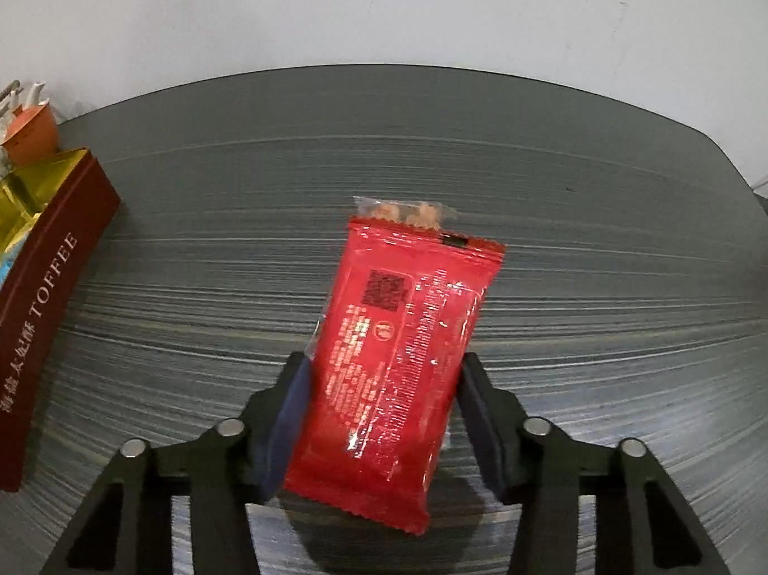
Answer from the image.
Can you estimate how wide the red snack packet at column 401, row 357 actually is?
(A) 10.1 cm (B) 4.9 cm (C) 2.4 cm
(B)
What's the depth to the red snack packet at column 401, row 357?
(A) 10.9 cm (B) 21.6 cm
(A)
